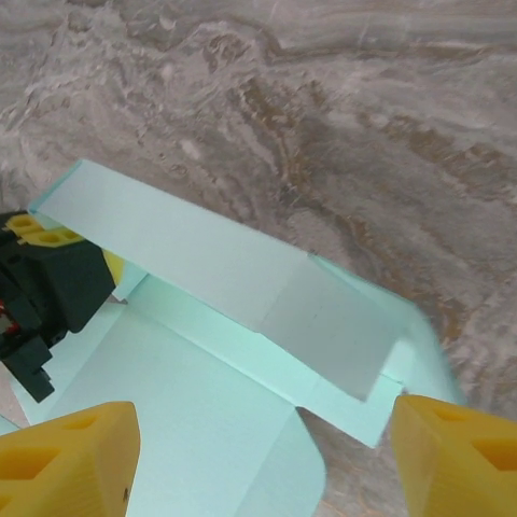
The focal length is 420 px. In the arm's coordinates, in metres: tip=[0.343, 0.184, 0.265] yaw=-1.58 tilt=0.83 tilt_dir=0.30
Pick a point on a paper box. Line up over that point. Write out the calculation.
Paper box: at (206, 400)
Spot straight below the gripper: (349, 408)
Gap right in the image: about -0.085 m
Gap up in the image: about 0.007 m
Image right, in the arm's axes = (cos(yaw), sin(yaw)) = (cos(-1.58), sin(-1.58)) = (-0.009, -1.000)
Image up, in the arm's axes = (-sin(yaw), cos(yaw)) = (1.000, -0.009)
Move = gap right * image right + gap up * image up = -0.085 * (-0.009, -1.000) + 0.007 * (1.000, -0.009) = (0.008, 0.085) m
Goal = tip + move = (0.343, 0.184) + (0.008, 0.085) = (0.351, 0.269) m
Length of the move = sqrt(0.008^2 + 0.085^2) = 0.085 m
Already lined up (within 0.02 m)? 0.085 >= 0.02, so no
